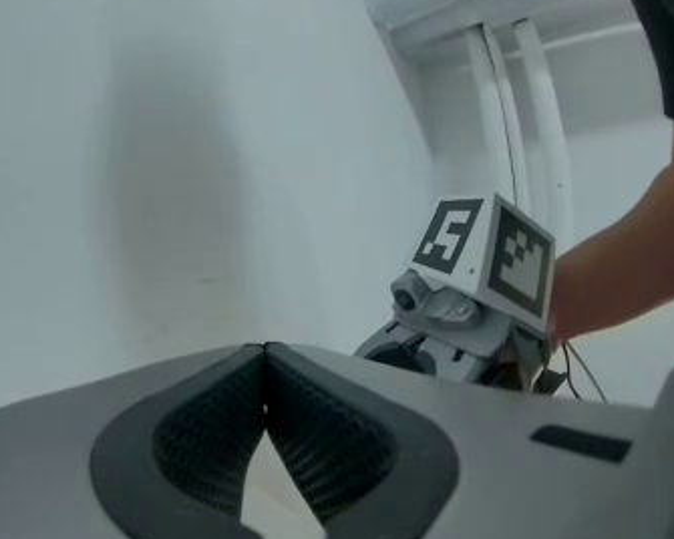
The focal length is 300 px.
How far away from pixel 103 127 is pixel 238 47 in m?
0.315

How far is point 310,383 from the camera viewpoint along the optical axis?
0.290ft

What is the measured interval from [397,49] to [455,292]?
128.8 centimetres

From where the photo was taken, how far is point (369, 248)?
0.855 meters

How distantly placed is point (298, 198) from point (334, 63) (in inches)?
16.85

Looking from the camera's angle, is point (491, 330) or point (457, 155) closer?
point (491, 330)

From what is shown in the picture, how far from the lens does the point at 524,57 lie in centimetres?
92.1

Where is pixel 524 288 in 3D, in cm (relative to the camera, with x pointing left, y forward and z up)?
(-11.1, 17.7, -1.4)

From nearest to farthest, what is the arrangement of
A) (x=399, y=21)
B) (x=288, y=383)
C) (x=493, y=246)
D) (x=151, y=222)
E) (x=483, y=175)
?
(x=288, y=383) < (x=493, y=246) < (x=151, y=222) < (x=399, y=21) < (x=483, y=175)

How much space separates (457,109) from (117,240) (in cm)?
148.9

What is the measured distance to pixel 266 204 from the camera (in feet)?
1.746

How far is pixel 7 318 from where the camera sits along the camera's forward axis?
217 mm

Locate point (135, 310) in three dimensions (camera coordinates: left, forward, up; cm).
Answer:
(26.0, 34.9, -6.5)

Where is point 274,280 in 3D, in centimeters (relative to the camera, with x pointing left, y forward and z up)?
(11.4, 56.1, -2.2)

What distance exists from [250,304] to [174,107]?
1.150 feet

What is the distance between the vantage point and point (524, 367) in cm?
18.6

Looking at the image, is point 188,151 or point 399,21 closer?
point 188,151

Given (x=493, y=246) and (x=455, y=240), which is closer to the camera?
(x=493, y=246)

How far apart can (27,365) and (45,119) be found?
0.971 feet

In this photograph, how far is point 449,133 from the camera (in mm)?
1333

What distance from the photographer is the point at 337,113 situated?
2.344 feet

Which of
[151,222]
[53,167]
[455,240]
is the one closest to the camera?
[455,240]

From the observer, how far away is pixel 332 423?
0.082 meters
